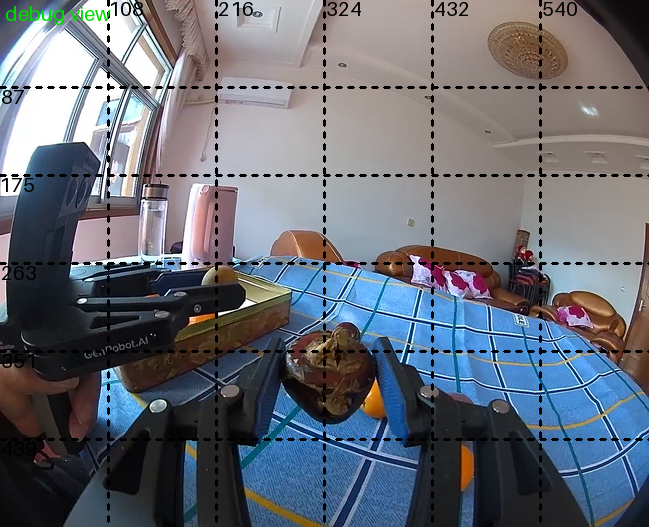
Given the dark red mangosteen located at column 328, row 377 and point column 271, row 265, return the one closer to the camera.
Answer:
the dark red mangosteen located at column 328, row 377
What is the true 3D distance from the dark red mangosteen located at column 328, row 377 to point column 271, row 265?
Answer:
51.9cm
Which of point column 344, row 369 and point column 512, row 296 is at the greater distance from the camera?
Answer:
point column 512, row 296
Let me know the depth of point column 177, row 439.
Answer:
5.9cm
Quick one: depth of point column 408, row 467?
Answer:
14.5cm
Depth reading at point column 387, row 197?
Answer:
278.8cm
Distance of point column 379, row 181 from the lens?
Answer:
271.6cm
